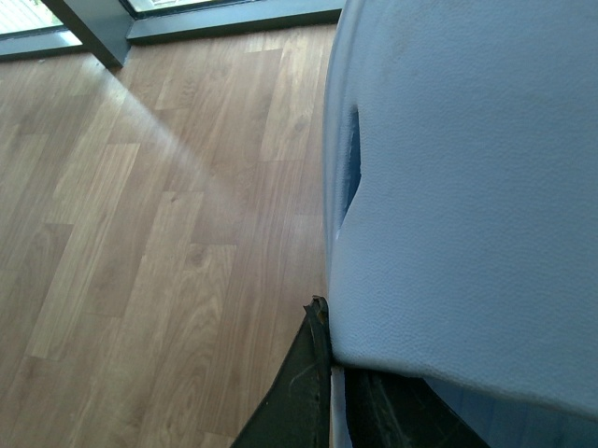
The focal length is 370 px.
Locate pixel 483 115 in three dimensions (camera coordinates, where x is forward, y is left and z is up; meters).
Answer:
(0.065, -0.032, 0.020)

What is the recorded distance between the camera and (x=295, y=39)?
2.846 ft

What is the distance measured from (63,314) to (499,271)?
876 mm

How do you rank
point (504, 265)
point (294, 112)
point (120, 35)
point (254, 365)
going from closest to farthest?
1. point (504, 265)
2. point (254, 365)
3. point (294, 112)
4. point (120, 35)

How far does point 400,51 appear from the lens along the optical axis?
0.249 feet

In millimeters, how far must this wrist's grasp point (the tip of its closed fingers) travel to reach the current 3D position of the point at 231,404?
558

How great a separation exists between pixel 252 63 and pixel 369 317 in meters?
0.91

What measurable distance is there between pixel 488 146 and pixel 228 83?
0.90 meters

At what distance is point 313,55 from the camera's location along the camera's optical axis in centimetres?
83.2

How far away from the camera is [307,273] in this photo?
631mm

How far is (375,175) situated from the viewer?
0.07m

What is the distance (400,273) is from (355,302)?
1.1 centimetres

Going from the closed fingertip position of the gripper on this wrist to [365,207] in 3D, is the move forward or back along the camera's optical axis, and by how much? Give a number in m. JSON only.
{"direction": "back", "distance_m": 0.026}

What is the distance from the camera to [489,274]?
0.06 metres

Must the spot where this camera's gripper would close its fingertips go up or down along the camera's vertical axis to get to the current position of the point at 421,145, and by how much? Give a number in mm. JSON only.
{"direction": "up", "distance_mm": 37}

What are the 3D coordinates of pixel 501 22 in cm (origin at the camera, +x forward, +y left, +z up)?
(6.6, -3.6, 3.7)

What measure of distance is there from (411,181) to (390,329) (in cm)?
2.8

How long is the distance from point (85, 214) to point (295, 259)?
0.53 m

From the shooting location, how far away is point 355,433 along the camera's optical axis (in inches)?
2.96

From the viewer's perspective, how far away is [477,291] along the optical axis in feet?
0.20

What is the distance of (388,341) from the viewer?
0.07m

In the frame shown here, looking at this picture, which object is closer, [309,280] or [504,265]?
[504,265]

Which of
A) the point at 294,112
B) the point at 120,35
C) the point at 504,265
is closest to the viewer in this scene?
the point at 504,265

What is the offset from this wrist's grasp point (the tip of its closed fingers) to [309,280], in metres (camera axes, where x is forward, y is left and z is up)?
(0.523, -0.010, -0.064)

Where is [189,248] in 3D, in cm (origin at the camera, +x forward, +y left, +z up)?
(72.1, 21.2, -3.8)

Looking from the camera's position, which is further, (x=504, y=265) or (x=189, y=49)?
(x=189, y=49)

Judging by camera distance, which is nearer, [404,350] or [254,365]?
[404,350]
